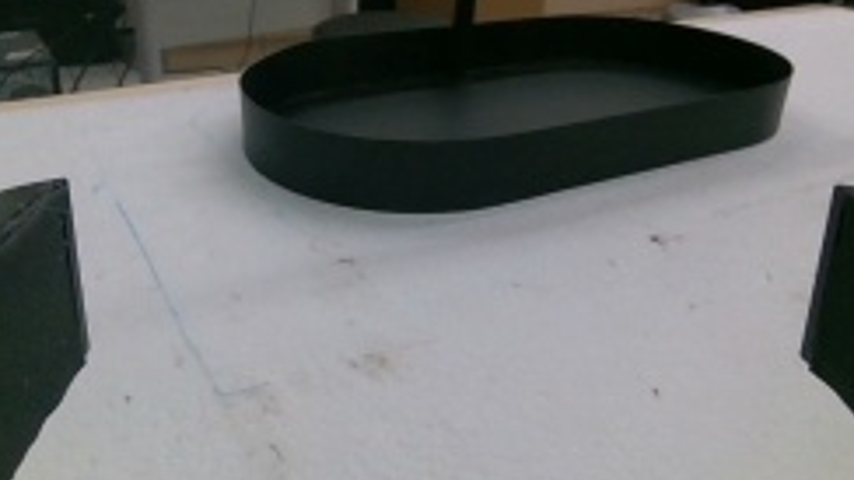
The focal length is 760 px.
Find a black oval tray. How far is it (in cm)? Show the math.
Pixel: (421, 120)
Opposite edges: (243, 136), (787, 88)
Apparent size = √((787 − 243)² + (136 − 88)²) = 546 px
Physical size ≈ 25.7 cm
Depth = focal length × physical size / apparent size = 760 × 25.7 / 546 = 35.8 cm
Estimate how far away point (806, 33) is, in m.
0.591
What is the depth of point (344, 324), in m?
0.229
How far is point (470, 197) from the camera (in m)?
0.296
